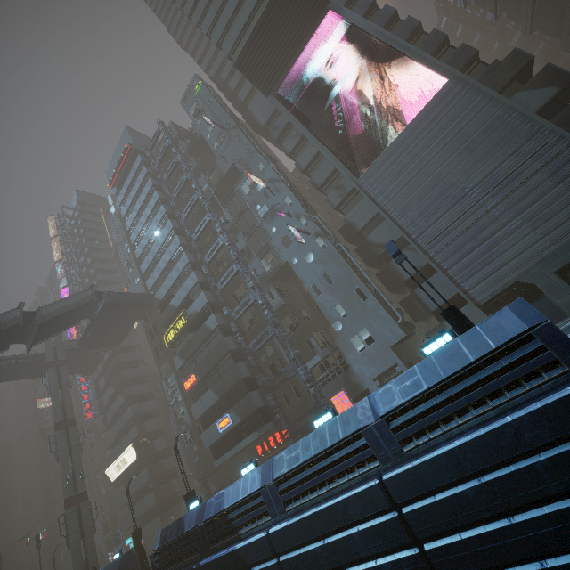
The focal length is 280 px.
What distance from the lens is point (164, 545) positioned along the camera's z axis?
16.7 m

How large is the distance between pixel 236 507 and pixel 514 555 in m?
10.9

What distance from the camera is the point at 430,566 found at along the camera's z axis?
8.12 meters

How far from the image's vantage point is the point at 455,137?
18.4 metres

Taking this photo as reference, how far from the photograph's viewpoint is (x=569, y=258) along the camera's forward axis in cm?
1478

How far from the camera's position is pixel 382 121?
1629 inches

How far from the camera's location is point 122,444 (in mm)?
43781

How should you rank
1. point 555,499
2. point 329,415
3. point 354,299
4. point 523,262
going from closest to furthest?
point 555,499 < point 329,415 < point 523,262 < point 354,299

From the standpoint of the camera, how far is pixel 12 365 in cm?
3944

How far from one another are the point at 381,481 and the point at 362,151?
143 feet

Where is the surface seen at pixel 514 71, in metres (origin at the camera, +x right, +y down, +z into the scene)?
(15.47, -14.38, 19.22)

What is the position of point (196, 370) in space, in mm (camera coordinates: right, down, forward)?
(-9552, 9168, 30719)

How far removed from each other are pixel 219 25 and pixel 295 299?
98.7ft

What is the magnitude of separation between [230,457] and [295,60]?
38139 mm

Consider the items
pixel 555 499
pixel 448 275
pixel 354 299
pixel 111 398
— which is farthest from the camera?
pixel 111 398

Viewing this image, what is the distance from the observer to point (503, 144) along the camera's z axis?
16.8m

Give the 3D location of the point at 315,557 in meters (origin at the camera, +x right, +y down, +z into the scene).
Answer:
(1.10, 9.79, 10.22)

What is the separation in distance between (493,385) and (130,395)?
48.9 meters

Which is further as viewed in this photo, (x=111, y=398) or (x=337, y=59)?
(x=111, y=398)

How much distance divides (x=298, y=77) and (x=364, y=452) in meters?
55.4

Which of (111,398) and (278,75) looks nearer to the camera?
(278,75)

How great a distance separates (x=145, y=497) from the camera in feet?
127

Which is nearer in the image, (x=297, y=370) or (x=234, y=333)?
(x=297, y=370)
